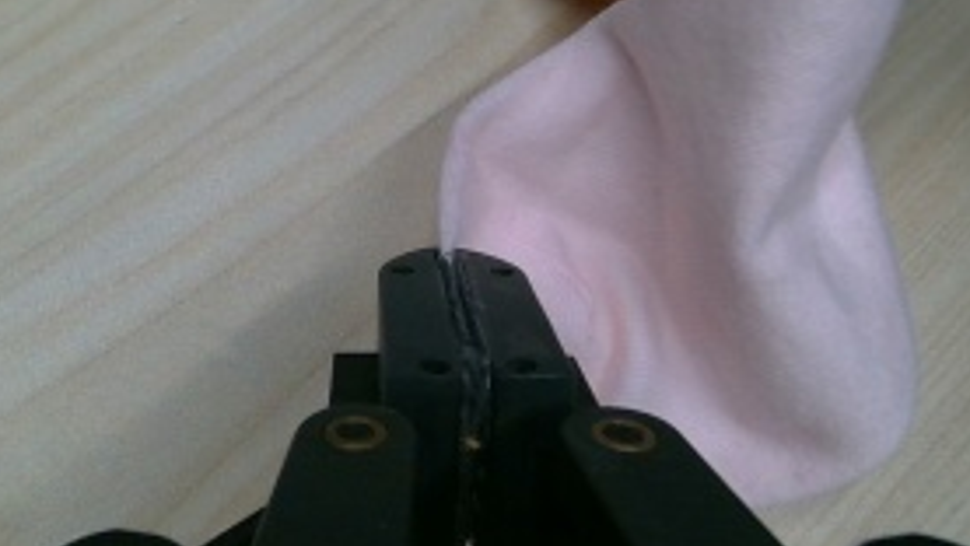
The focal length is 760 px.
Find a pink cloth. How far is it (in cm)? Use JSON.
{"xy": [656, 176], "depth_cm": 10.8}
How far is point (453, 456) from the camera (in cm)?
7.6
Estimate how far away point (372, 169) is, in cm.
13.3
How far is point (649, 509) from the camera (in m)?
0.060
